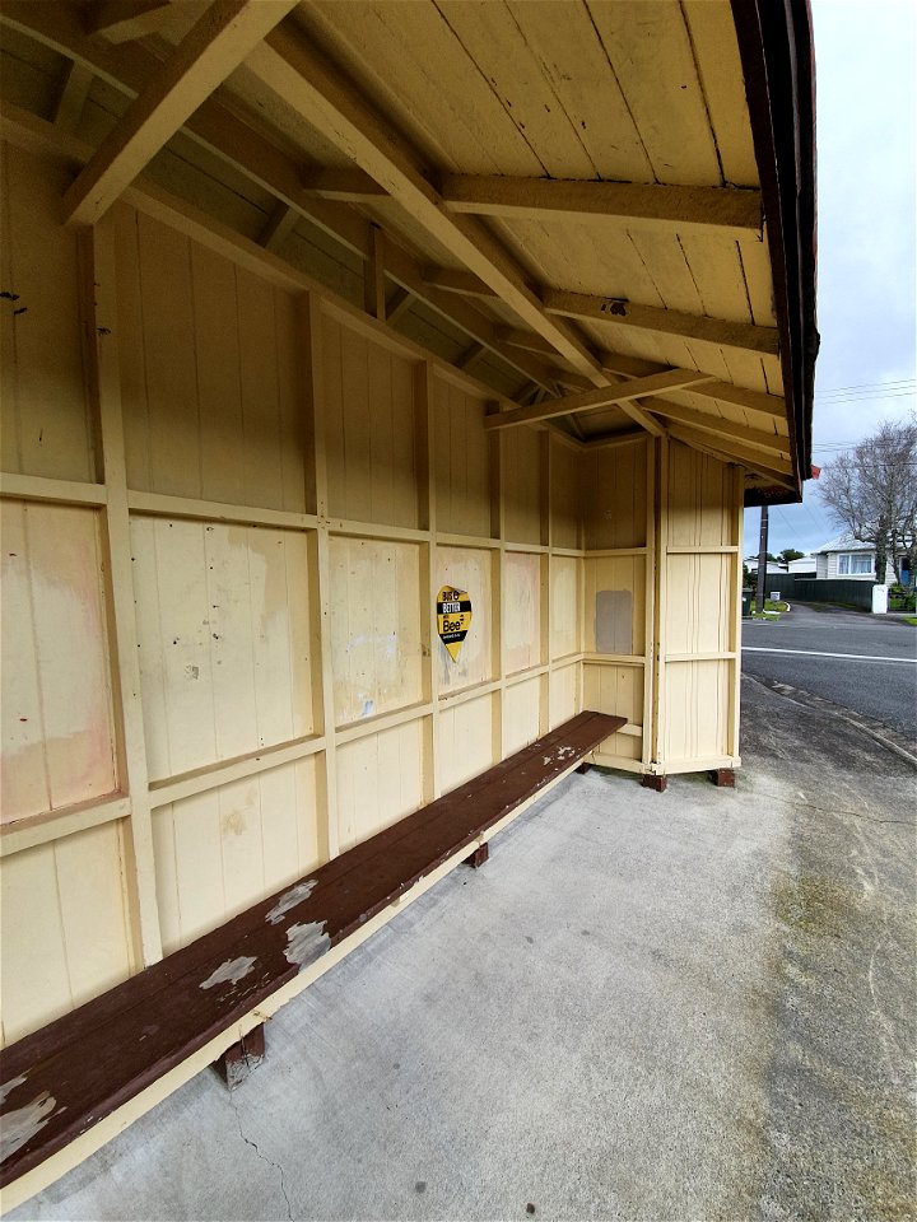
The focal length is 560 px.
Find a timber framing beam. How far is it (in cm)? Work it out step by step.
Pixel: (410, 187)
Edges: (265, 42), (659, 432)
Apparent size = sqrt((659 - 265)**2 + (432 - 42)**2) = 554 px
True size ~ 218.0 cm
Distance = focal length * true size / apparent size = 560 * 218.0 / 554 = 220.4 cm
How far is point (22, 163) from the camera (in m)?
2.264
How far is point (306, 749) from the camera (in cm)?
303.8
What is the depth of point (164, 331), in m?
2.584
